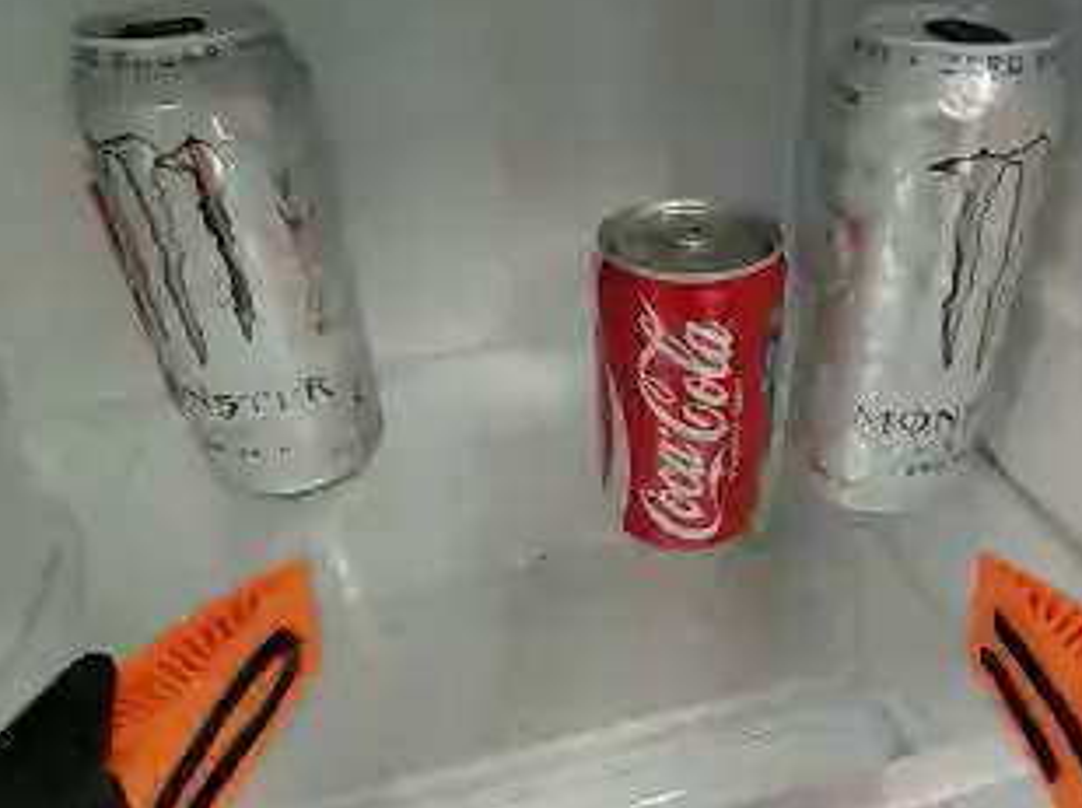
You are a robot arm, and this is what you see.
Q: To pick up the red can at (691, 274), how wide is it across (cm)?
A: 5.2 cm or so.
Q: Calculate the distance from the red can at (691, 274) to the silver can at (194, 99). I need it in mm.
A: It's about 142 mm.
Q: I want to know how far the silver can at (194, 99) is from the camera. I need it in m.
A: It's 0.223 m away.
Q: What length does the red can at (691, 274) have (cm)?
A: I make the red can at (691, 274) about 11.1 cm.
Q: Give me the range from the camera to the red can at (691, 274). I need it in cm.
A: It's 22.3 cm away.
